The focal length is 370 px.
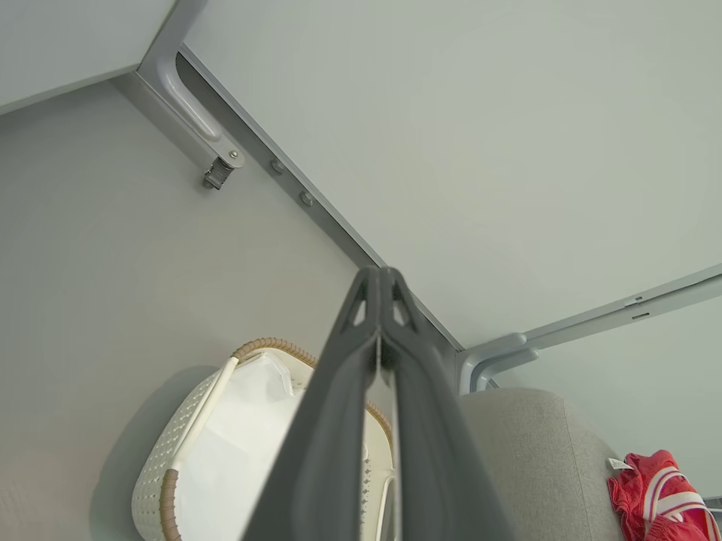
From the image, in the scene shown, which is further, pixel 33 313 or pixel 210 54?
pixel 210 54

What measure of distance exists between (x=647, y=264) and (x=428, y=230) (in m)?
0.44

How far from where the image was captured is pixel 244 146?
2.541ft

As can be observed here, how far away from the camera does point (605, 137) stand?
0.58 meters

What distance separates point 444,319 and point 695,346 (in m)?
0.57

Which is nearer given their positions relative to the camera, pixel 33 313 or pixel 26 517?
pixel 26 517

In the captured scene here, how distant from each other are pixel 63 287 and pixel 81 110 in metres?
0.29

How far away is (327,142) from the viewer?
2.280 feet

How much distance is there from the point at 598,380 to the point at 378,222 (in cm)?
72.2

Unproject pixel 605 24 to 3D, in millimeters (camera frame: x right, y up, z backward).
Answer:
(348, 351, -487)

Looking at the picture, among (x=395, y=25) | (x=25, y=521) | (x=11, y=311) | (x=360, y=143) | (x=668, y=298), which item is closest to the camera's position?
(x=25, y=521)

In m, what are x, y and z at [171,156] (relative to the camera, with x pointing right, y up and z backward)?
(-0.328, 0.199, -0.628)

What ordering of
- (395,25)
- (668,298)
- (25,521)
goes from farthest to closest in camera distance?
(668,298), (395,25), (25,521)

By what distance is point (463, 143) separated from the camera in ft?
2.10

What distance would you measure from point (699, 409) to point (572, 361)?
1.252ft

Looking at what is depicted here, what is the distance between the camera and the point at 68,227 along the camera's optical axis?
1.523 feet

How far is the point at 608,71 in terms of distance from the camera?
1.713 ft

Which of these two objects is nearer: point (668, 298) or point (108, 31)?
point (108, 31)

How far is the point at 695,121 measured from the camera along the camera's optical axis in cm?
53.6

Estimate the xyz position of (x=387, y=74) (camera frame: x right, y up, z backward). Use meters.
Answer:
(0.045, 0.329, -0.595)

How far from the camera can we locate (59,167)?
483 mm

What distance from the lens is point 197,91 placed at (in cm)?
71.1

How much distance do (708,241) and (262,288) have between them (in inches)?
32.83
